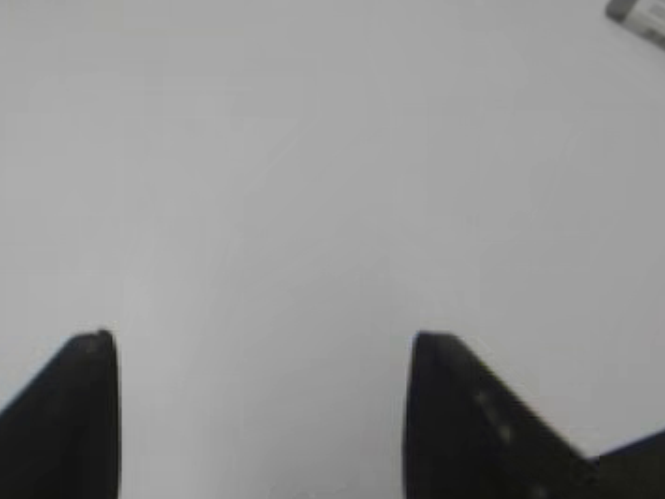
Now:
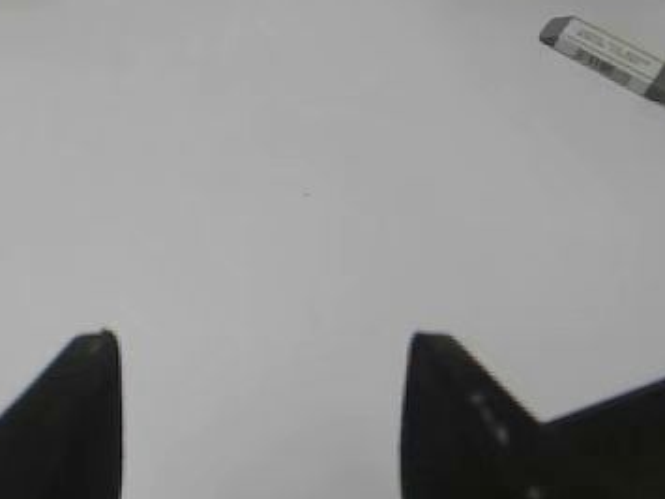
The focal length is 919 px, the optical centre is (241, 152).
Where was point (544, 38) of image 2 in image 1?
[611, 13]
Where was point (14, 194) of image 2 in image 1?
[46, 207]
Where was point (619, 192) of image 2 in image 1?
out of view
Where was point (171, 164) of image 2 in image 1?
[209, 170]
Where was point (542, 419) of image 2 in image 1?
[600, 450]
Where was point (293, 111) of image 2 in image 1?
[336, 106]
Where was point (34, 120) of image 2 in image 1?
[63, 123]
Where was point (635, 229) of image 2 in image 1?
out of view
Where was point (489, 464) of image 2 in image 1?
on the gripper
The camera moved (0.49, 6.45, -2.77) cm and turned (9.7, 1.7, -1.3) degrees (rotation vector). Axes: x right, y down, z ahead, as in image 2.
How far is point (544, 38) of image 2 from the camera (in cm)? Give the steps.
Match in image 1: (611, 13)
Lens distortion: small
Corrected for the turn = (611, 13) rotated by (-9.7, -1.7, 1.3) degrees = (577, 178)
Shift in y = 178 - 38 = 140 px
Pixels from centre = 178 - 152 = 26 px
Depth = (focal length * move down - pixels from centre * move ahead) / shift = (919 * 6.45 - 26 * (-2.77)) / 140 = (5927.55 - (-72.02)) / 140 = 5999.57 / 140 = 42.9 cm
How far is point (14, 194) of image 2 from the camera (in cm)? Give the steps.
Match in image 1: (46, 207)
Lens distortion: small
Corrected for the turn = (46, 207) rotated by (-9.7, -1.7, 1.3) degrees = (9, 362)
Shift in y = 362 - 194 = 168 px
Pixels from centre = 362 - 152 = 210 px
Depth = (focal length * move down - pixels from centre * move ahead) / shift = (919 * 6.45 - 210 * (-2.77)) / 168 = (5927.55 - (-581.7)) / 168 = 6509.25 / 168 = 38.7 cm
